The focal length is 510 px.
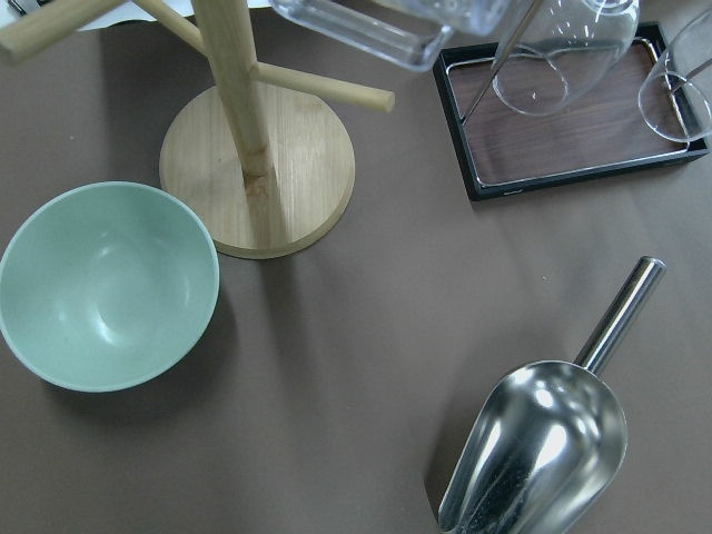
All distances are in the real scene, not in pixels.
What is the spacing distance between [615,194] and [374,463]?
291 millimetres

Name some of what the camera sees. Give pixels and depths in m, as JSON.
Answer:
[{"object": "metal scoop", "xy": [546, 446], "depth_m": 0.349}, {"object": "wooden stand", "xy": [258, 167], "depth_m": 0.377}]

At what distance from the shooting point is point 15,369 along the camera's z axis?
354mm

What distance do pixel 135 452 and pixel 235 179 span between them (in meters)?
0.205

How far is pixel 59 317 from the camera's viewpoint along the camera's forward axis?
34.1 centimetres

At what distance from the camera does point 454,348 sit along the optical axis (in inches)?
15.12

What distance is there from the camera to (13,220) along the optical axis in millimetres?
378

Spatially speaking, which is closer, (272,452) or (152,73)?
(272,452)

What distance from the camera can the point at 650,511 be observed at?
0.367m

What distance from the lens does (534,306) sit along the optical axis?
0.397 meters

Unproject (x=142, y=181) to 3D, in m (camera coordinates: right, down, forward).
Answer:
(-0.164, -0.064, 0.394)

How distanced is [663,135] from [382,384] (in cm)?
28.8

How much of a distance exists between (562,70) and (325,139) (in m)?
0.177

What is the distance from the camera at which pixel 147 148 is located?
1.315 ft

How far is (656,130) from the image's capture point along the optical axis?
1.320ft

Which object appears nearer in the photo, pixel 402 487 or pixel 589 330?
pixel 402 487

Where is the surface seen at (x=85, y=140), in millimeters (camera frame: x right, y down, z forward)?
(-211, -97, 398)

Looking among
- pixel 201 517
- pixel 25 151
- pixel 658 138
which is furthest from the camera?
pixel 658 138
